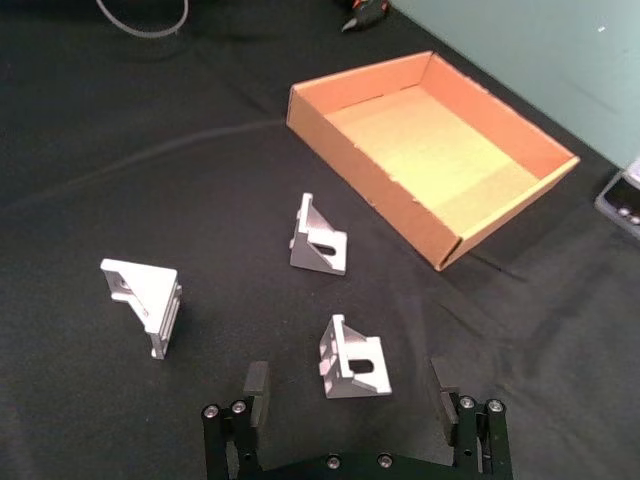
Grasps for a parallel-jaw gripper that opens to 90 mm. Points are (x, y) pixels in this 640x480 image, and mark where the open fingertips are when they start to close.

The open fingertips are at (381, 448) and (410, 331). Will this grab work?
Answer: No

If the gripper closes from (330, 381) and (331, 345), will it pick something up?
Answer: No

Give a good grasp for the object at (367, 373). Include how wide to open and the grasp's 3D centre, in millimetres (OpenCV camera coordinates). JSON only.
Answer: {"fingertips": [[338, 303], [367, 440]], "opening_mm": 82, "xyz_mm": [19, 74, 233]}

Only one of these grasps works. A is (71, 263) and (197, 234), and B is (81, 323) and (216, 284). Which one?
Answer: B

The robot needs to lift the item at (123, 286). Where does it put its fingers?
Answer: [[115, 325], [201, 295]]

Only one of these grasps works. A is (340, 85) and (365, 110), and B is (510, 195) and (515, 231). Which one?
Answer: A

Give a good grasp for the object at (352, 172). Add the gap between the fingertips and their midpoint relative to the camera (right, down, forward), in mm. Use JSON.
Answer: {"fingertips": [[493, 195], [534, 229]], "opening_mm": 46, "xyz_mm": [174, -25, 351]}

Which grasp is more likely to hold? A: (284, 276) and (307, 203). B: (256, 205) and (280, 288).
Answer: A

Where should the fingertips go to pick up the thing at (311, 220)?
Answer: [[309, 287], [313, 202]]

